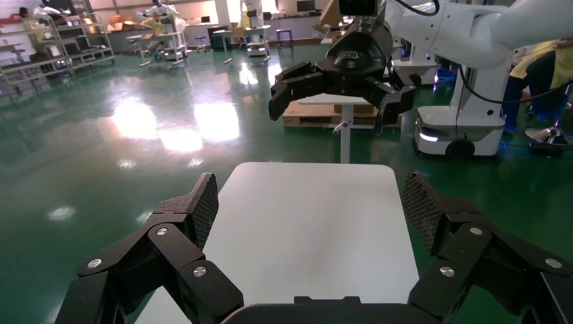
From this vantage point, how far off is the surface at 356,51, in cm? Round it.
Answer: Looks like 35 cm.
